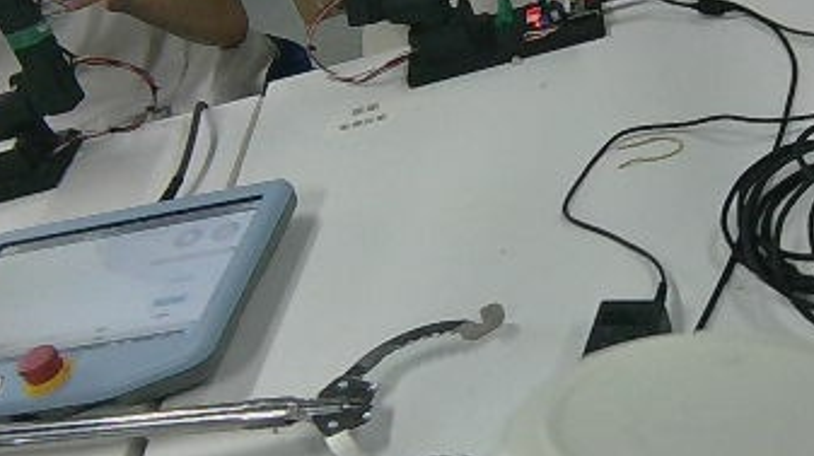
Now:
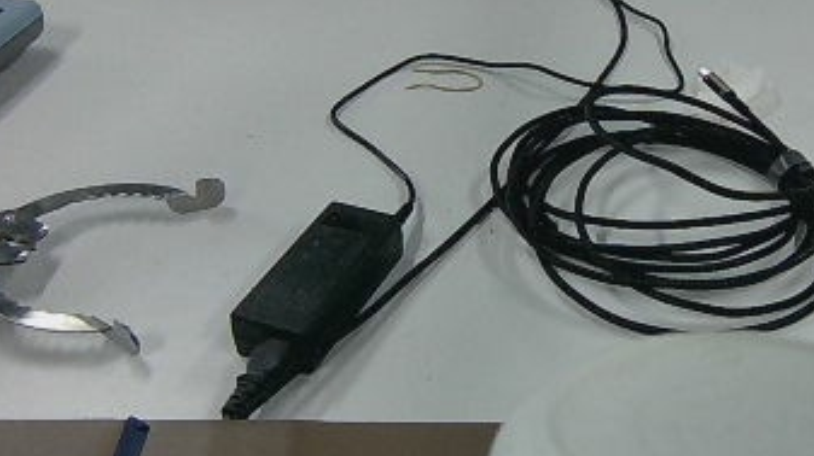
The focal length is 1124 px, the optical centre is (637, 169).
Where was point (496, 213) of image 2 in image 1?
[739, 269]
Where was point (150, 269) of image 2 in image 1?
[469, 398]
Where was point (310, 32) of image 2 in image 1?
[515, 136]
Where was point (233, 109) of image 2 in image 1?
[479, 231]
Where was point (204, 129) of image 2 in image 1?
[462, 256]
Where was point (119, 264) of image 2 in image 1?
[442, 401]
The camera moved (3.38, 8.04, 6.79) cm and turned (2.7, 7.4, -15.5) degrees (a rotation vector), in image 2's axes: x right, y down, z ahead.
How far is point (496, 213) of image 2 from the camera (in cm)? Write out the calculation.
In image 1: (739, 269)
Lens distortion: small
Without the rotation = (739, 269) rotated by (-2.7, -7.4, 15.5) degrees = (558, 326)
Disparity in y = 326 − 213 = 113 px
Pixels from centre = 326 − 169 = 157 px
Depth = (focal length × move down − pixels from centre × move ahead) / disparity = (1124 × 8.04 − 157 × 6.79) / 113 = (9036.96 − 1066.03) / 113 = 7970.93 / 113 = 70.5 cm
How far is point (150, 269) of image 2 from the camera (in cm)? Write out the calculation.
In image 1: (469, 398)
Lens distortion: small
Without the rotation = (469, 398) rotated by (-2.7, -7.4, 15.5) degrees = (250, 386)
Disparity in y = 386 − 269 = 117 px
Pixels from centre = 386 − 169 = 217 px
Depth = (focal length × move down − pixels from centre × move ahead) / disparity = (1124 × 8.04 − 217 × 6.79) / 117 = (9036.96 − 1473.43) / 117 = 7563.53 / 117 = 64.6 cm
